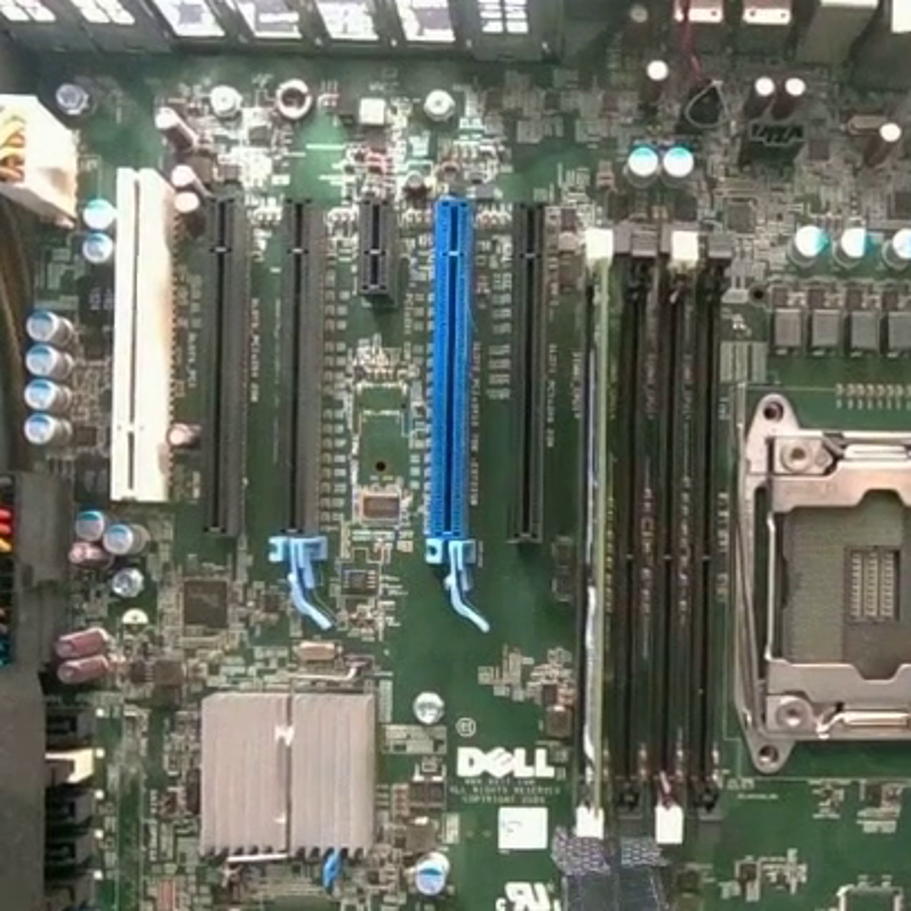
Width of the heatsink greater than 100 millimeters?
[a] No
[b] Yes
=> [a] No
The heatsink seen at (290, 775) from the socket seen at (882, 571), distance?
[a] 261 millimeters
[b] 169 millimeters
=> [b] 169 millimeters
